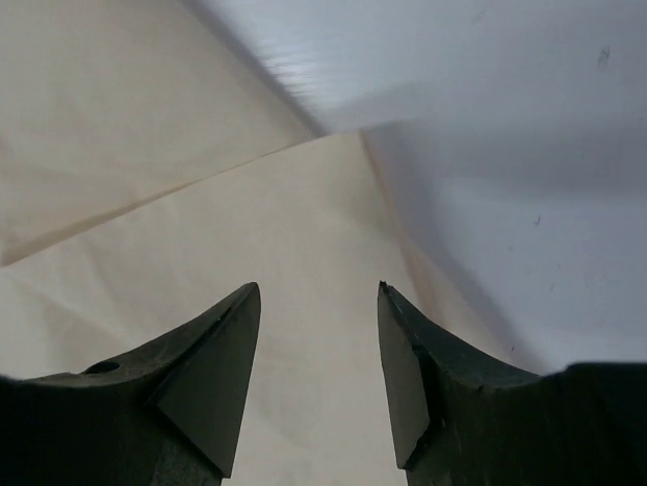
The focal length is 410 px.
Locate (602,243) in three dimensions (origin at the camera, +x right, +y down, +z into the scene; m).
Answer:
(0.136, 0.000, 0.194)

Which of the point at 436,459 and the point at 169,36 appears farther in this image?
the point at 169,36

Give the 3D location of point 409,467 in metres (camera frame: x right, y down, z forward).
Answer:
(0.019, 0.050, 0.090)

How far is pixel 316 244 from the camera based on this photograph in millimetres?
224

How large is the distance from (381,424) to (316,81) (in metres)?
0.209

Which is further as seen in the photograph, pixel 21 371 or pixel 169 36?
pixel 21 371

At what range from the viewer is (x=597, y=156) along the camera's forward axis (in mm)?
180

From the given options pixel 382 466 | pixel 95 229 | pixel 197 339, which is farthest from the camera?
pixel 382 466

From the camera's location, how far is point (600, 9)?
160 mm

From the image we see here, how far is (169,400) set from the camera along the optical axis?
0.230ft

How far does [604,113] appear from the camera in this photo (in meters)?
0.173

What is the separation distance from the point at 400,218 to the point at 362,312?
2.40 inches

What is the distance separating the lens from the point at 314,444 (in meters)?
0.281

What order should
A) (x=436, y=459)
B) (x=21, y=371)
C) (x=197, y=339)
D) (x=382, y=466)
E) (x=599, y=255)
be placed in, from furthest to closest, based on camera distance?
(x=21, y=371)
(x=382, y=466)
(x=599, y=255)
(x=197, y=339)
(x=436, y=459)

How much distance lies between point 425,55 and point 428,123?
0.096 ft

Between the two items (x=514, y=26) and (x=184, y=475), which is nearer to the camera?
(x=184, y=475)

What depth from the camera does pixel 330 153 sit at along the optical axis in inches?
8.02

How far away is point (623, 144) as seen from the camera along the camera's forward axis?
176 millimetres

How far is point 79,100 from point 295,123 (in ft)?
0.394

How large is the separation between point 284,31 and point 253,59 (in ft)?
0.065

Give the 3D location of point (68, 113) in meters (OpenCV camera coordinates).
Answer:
(-0.140, -0.071, 0.224)

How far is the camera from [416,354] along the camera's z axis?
8.4cm

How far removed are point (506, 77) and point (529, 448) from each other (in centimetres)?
17.4
